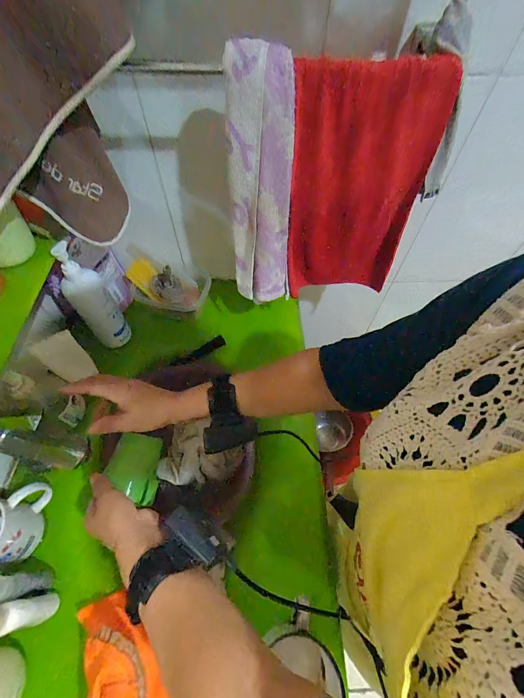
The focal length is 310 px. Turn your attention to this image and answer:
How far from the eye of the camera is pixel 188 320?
61.8 centimetres

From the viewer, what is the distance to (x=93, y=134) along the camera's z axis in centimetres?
36.7

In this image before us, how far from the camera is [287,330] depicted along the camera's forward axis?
0.670 m

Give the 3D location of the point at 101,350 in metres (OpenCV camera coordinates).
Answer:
(-0.303, 0.004, 0.581)

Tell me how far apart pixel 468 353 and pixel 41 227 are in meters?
0.573

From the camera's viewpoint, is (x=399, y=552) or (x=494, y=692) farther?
(x=399, y=552)

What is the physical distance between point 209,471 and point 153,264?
0.446 m

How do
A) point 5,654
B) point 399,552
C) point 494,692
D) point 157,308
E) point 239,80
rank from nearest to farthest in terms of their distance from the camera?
1. point 494,692
2. point 399,552
3. point 239,80
4. point 5,654
5. point 157,308

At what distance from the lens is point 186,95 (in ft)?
1.392

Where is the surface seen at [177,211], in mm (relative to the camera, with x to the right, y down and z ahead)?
(-161, -262, 588)

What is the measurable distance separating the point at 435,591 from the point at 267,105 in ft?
1.536

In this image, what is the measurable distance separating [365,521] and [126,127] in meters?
0.607

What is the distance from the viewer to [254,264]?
0.509 m

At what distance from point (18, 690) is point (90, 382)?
1.206 feet

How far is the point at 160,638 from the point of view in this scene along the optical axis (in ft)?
0.874

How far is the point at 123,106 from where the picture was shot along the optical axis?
44.0 cm

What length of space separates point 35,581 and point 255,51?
0.672m

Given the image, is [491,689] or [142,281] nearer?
[491,689]

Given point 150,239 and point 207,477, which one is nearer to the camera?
point 207,477

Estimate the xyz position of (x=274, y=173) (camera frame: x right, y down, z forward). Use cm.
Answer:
(1.6, -23.2, 40.4)

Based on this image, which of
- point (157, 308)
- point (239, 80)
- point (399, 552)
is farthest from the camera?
point (157, 308)

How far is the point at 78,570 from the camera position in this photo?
46.5cm

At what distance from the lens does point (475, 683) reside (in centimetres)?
14.4
